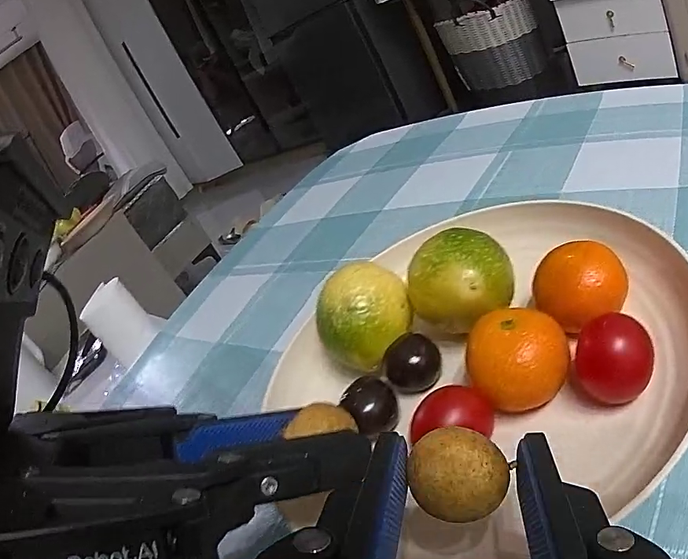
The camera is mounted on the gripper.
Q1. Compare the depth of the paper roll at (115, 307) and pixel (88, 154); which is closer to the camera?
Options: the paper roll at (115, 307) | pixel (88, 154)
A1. the paper roll at (115, 307)

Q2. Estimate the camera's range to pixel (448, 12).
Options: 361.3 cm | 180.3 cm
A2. 180.3 cm

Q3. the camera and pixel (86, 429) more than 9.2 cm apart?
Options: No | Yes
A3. Yes

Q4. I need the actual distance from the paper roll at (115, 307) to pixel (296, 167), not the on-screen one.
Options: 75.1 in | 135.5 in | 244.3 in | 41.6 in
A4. 75.1 in

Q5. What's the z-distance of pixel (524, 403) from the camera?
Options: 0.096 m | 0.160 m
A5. 0.160 m

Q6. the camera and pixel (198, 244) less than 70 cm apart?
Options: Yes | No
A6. No

